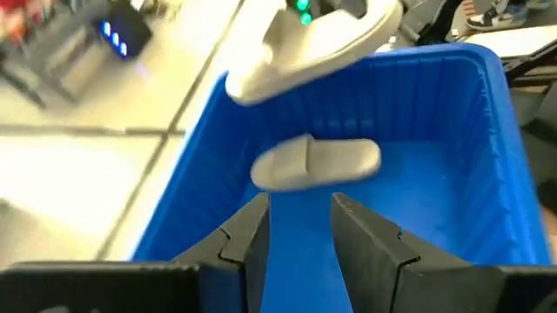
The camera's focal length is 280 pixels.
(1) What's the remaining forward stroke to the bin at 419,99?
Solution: It's 37.1 cm.
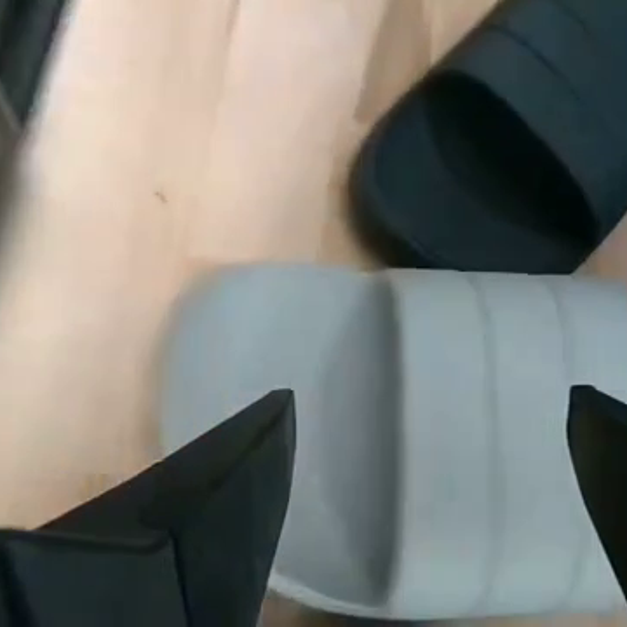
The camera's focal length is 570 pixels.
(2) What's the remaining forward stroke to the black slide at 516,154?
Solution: It's 11.7 cm.
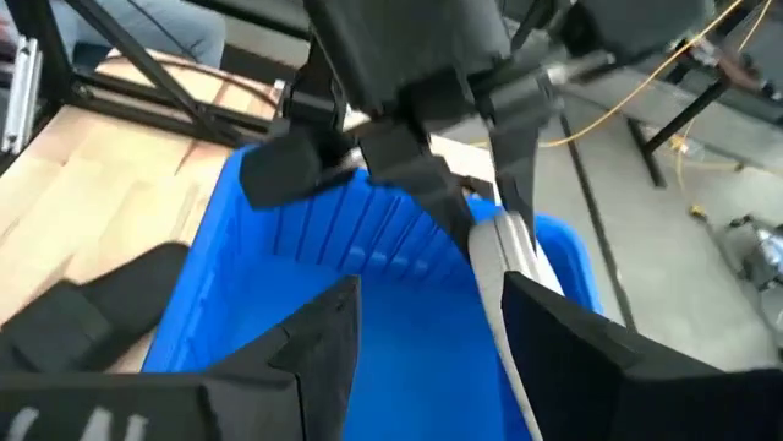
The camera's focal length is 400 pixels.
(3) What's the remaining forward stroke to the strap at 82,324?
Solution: It's 24.1 cm.
